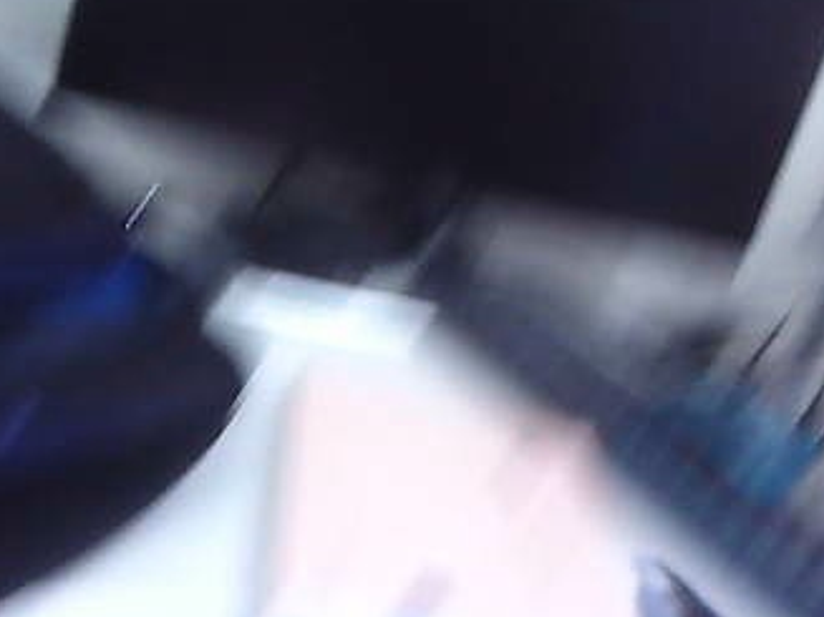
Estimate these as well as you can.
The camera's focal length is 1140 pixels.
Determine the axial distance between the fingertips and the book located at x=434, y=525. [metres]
0.302 metres
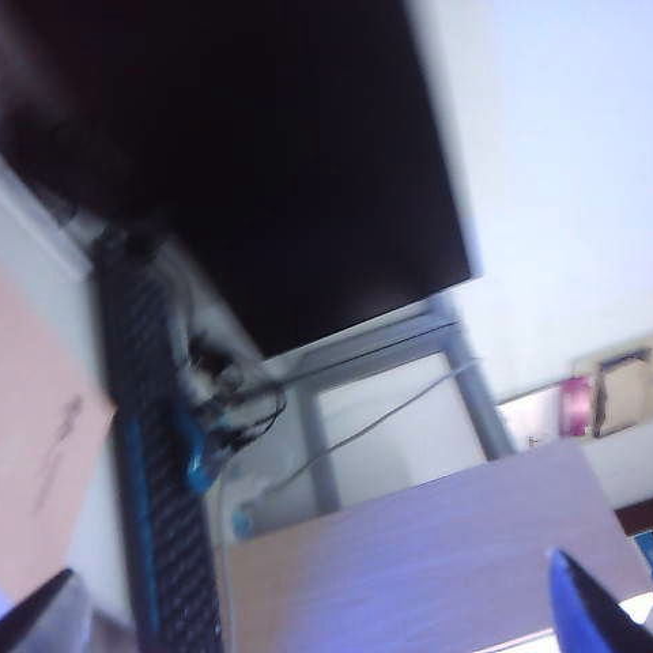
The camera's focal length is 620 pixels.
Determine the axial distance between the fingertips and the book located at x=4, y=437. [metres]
0.240 metres
